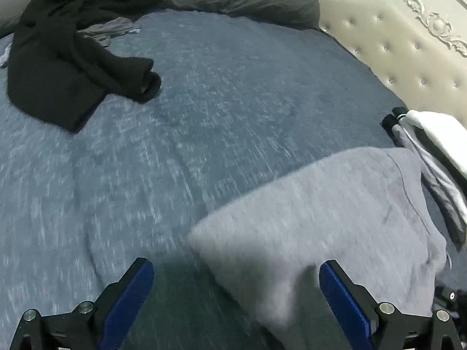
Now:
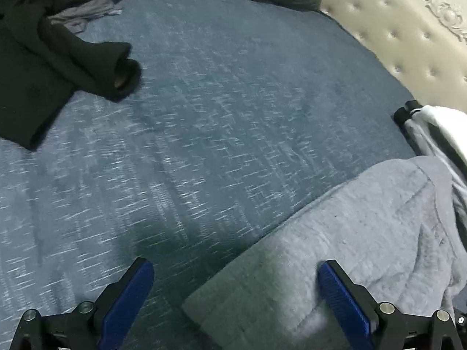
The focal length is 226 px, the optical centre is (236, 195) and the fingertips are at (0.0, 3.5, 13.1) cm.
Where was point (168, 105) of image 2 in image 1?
[181, 107]
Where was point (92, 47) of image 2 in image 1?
[121, 60]
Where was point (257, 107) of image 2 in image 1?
[251, 111]
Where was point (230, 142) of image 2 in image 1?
[228, 136]
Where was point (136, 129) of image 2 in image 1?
[157, 122]
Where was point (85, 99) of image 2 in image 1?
[116, 100]
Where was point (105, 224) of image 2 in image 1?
[132, 185]
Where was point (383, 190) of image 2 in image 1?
[352, 170]
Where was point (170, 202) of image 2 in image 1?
[181, 173]
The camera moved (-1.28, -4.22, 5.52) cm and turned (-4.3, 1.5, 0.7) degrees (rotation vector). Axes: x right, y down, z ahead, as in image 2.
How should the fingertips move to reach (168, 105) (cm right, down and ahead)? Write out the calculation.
Match in image 1: (181, 107)
Lens distortion: large, but it has little effect on this depth
Corrected for the turn = (181, 107) rotated by (4.3, -1.5, -0.7) degrees = (172, 87)
Parallax in y = 87 − 105 = -18 px
Pixels from centre = 87 − 195 = -108 px
Depth = (focal length × move down − pixels from centre × move ahead) ÷ parallax = (226 × (-4.22) − (-108) × 5.52) ÷ (-18) = (-953.72 − (-596.16)) ÷ (-18) = -357.56 ÷ (-18) = 19.9 cm
Right of the camera ≈ -6.6 cm
Down from the camera ≈ -8.7 cm
From the fingertips = (right, down, depth) − fingertips = (-6.6, -8.7, 19.9) − (0.0, 3.5, 13.1) = (-6.6, -12.2, 6.8) cm
Between the fingers? no
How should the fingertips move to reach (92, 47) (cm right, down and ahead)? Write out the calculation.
Match in image 1: (121, 60)
Lens distortion: too large to triangulate
Estimated depth ≈ 15.0 cm
Right of the camera ≈ -14.0 cm
Down from the camera ≈ -14.4 cm
From the fingertips = (right, down, depth) − fingertips = (-14.0, -14.4, 15.0) − (0.0, 3.5, 13.1) = (-14.0, -17.9, 1.9) cm
Between the fingers? no
